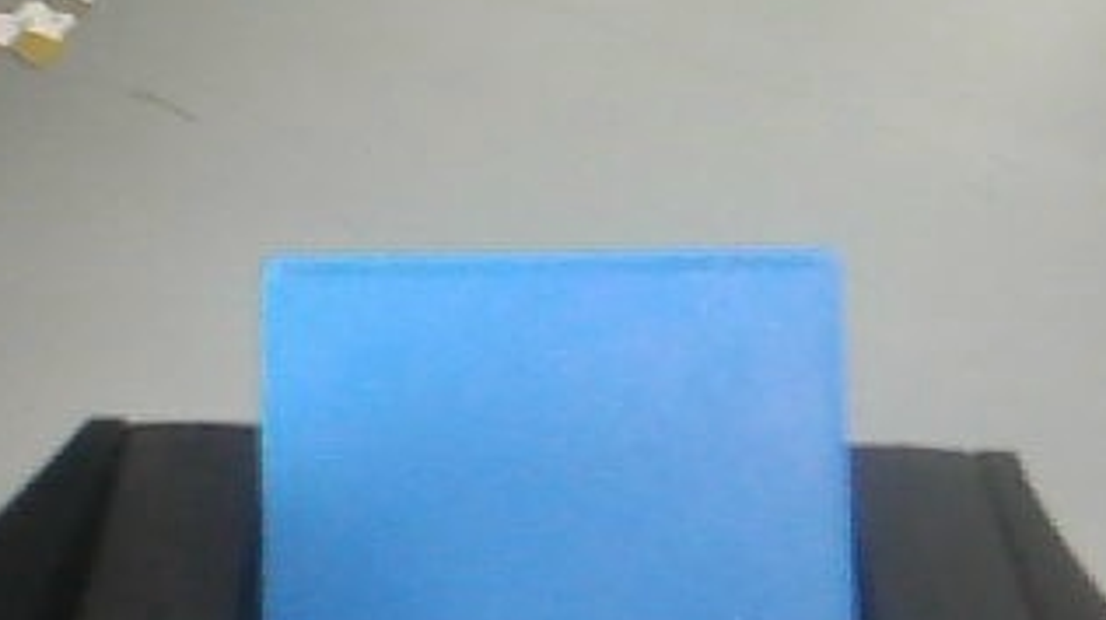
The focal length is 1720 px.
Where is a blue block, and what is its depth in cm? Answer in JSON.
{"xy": [558, 579], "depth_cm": 10.6}
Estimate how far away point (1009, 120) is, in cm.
159.4
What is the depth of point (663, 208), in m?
1.467
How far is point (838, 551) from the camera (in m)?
0.107
